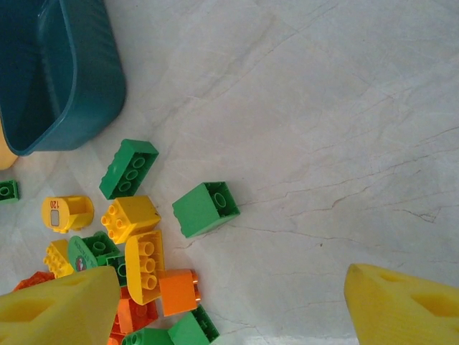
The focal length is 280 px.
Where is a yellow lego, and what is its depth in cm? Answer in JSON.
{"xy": [131, 215], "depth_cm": 25.9}
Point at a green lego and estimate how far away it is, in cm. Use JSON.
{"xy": [195, 330], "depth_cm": 24.2}
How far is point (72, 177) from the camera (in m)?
0.37
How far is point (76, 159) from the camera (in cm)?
36.6
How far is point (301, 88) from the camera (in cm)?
20.9
